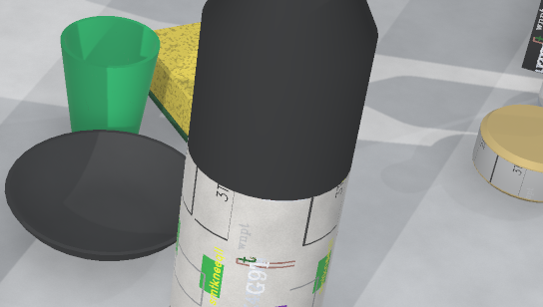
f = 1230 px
[request] what is distance of the cup near <104, 85> to the camera
[cm] Leave out the unit.
[reply] 84.5
[request] Find the depth of the bowl near <99, 193>. [cm] Leave out the unit.
[reply] 84.2
[request] Depth reading at the can near <533, 153>? [cm] Leave out the unit.
[reply] 89.5
[request] in the picture how much farther away the surface at <167, 183> is than the surface at <234, 88>
[cm] Leave out the unit.
[reply] 26.2
